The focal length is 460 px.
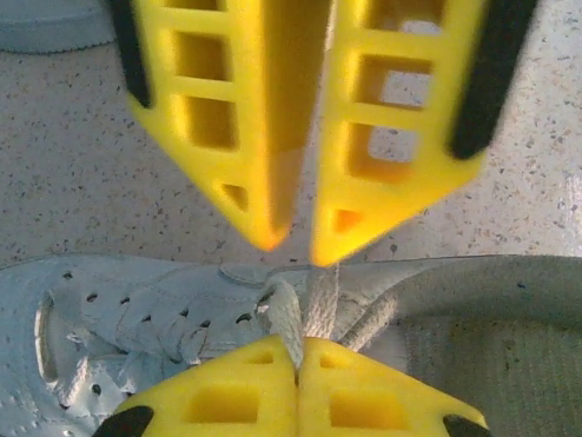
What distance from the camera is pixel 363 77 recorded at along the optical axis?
0.067m

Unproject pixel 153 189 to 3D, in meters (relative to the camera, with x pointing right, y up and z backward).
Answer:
(-0.074, 0.016, -0.246)

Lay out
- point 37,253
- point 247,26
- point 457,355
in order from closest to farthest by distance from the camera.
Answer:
point 247,26 < point 457,355 < point 37,253

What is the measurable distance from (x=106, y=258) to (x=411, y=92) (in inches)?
6.80

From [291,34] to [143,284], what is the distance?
107mm

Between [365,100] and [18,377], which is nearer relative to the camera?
[365,100]

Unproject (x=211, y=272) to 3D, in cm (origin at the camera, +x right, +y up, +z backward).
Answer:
(-2.7, -1.8, -15.7)

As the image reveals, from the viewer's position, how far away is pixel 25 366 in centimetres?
15.7

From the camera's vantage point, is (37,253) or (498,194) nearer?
(498,194)

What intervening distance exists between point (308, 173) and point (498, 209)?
95 millimetres

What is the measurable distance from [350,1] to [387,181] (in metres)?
0.028

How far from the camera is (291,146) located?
9.2 centimetres

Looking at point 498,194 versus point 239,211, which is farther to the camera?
point 498,194

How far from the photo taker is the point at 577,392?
6.55 inches

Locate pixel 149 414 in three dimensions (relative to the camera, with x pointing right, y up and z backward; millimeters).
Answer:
(-20, -27, -65)

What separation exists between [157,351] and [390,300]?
0.218 ft

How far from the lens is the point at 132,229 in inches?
9.45

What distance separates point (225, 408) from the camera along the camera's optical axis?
0.075 metres

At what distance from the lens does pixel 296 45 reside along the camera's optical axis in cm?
8.5

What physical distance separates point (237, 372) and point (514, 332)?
5.44 inches

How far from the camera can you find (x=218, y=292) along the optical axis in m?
0.141

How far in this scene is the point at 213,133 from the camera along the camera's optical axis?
0.279 feet

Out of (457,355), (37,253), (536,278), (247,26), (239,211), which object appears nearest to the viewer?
(247,26)
